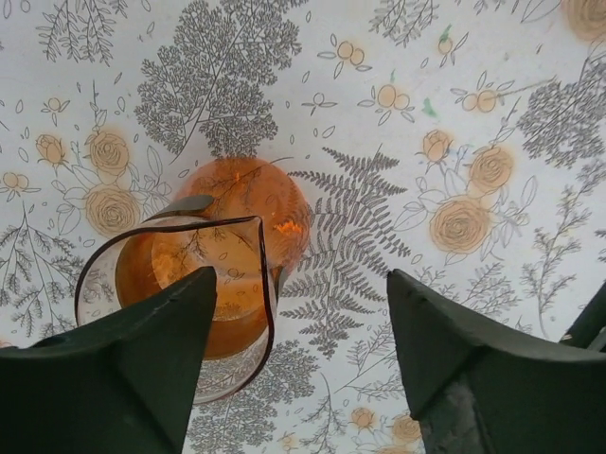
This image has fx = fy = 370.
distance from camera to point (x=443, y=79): 8.7 in
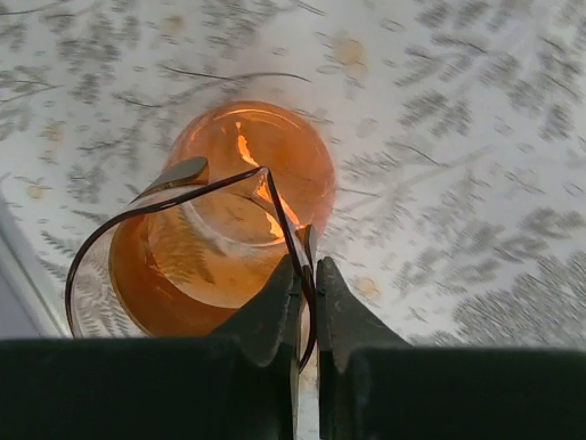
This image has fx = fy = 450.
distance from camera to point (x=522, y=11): 7.8 in
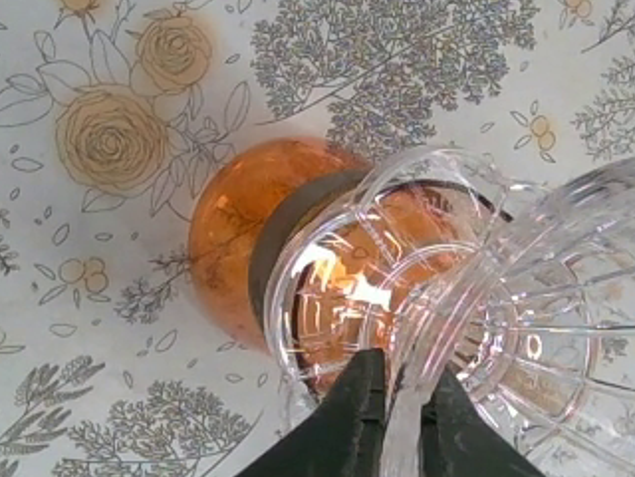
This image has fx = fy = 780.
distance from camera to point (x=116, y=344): 12.3 in
